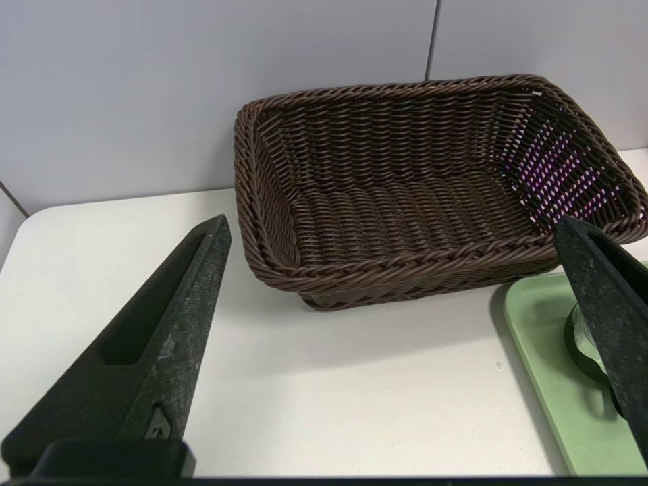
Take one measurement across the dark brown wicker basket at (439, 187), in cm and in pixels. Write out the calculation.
Actual span ~ 30.0 cm
Edges: (237, 212), (621, 157)
Apparent span = sqrt((621 - 237)**2 + (212 - 157)**2) = 388 px
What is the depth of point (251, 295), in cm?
37.5
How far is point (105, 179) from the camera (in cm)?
42.2
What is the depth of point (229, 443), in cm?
30.1
